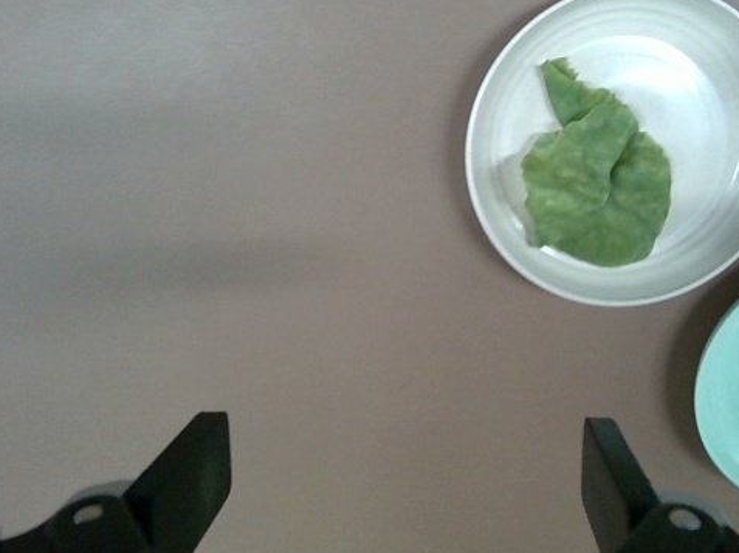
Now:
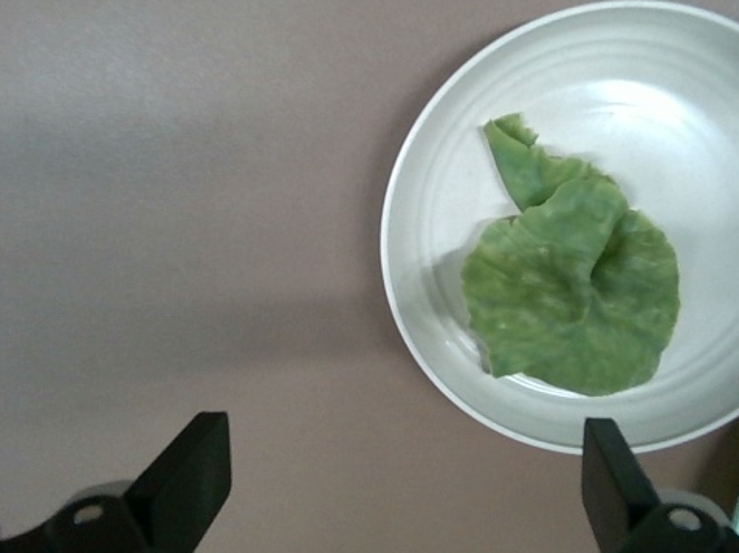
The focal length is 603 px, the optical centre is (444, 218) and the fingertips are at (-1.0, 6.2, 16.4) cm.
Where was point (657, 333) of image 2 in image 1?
[653, 222]
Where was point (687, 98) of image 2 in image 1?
[685, 52]
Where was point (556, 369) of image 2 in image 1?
[581, 243]
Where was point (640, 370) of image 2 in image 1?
[640, 246]
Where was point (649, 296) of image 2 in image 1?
[650, 193]
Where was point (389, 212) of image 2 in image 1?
[474, 121]
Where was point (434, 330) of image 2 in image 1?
[495, 211]
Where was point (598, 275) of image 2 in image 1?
[615, 174]
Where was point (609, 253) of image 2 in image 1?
[624, 159]
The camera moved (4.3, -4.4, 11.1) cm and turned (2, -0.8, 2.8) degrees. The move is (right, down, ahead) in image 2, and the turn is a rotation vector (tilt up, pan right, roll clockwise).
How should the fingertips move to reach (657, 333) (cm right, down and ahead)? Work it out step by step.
Match in image 1: (653, 222)
Lens distortion: small
With the camera's turn undone = (653, 222) rotated by (-2, 0.8, -2.8) degrees = (663, 233)
Shift in y = 233 − 333 = -100 px
Pixels from centre = 233 − 218 = 15 px
Depth = (focal length × move down − pixels from centre × move ahead) / shift = (603 × (-4.4) − 15 × 11.1) / (-100) = (-2653.2 − 166.5) / (-100) = -2819.7 / (-100) = 28.2 cm
Right of the camera = (x − centre x) × depth / focal length = (657 − 444) × 28.2 / 603 = 10.0 cm
Down from the camera = (y − centre y) × depth / focal length = (333 − 218) × 28.2 / 603 = 5.4 cm
Offset = (right, down, depth) − fingertips = (10.0, 5.4, 28.2) − (-1.0, 6.2, 16.4) = (11.0, -0.8, 11.8) cm
Between the fingers? no
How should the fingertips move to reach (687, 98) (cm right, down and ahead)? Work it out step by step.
Match in image 1: (685, 52)
Lens distortion: small
With the camera's turn undone = (685, 52) rotated by (-2, 0.8, -2.8) degrees = (685, 62)
Shift in y = 62 − 98 = -36 px
Pixels from centre = 62 − 218 = -156 px
Depth = (focal length × move down − pixels from centre × move ahead) / shift = (603 × (-4.4) − (-156) × 11.1) / (-36) = (-2653.2 − (-1731.6)) / (-36) = -921.6 / (-36) = 25.6 cm
Right of the camera = (x − centre x) × depth / focal length = (687 − 444) × 25.6 / 603 = 10.3 cm
Down from the camera = (y − centre y) × depth / focal length = (98 − 218) × 25.6 / 603 = -5.1 cm
Offset = (right, down, depth) − fingertips = (10.3, -5.1, 25.6) − (-1.0, 6.2, 16.4) = (11.3, -11.3, 9.2) cm
Between the fingers? no
